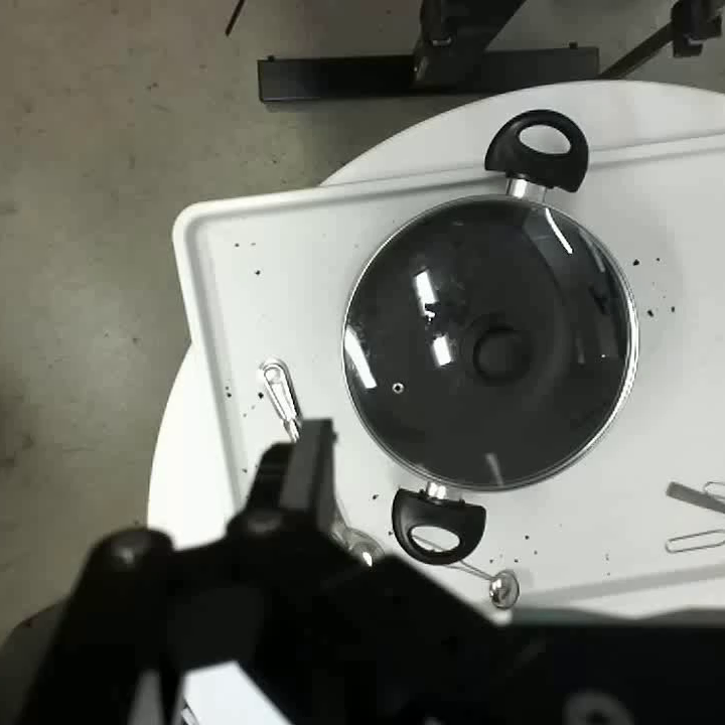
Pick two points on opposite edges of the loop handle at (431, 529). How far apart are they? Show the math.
Physical size ≈ 8.1 cm
Opposite edges: (391, 520), (480, 540)
Apparent size = √((480 - 391)² + (540 - 520)²) = 91 px
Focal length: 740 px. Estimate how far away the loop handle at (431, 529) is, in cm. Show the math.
Distance = focal length × physical size / apparent size = 740 × 8.1 / 91 = 65.9 cm
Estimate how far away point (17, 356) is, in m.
1.52
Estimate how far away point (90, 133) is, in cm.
145.3
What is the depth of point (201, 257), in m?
0.71
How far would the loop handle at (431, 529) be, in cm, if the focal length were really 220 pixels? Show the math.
Distance = focal length × physical size / apparent size = 220 × 8.1 / 91 = 19.6 cm
